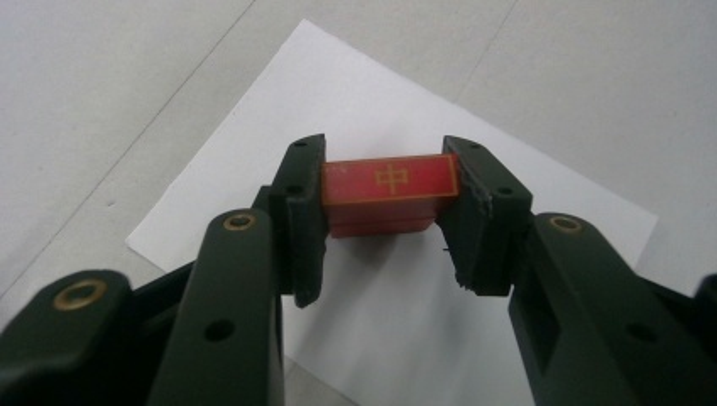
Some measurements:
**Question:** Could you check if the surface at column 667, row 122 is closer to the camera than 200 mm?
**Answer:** yes

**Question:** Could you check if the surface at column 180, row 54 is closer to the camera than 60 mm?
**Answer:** no

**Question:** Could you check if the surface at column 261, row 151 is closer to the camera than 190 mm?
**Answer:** yes

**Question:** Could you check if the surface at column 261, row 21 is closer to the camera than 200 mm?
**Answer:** yes

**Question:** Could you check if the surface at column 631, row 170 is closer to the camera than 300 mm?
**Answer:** yes

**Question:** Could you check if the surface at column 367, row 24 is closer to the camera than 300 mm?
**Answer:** yes

